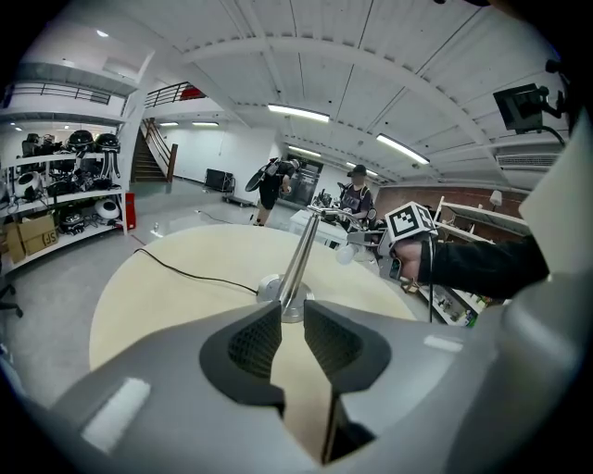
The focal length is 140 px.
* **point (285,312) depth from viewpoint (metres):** 0.30
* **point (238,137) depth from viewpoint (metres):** 4.17
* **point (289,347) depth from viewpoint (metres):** 0.24
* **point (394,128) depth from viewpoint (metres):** 2.09
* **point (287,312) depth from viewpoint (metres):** 0.30
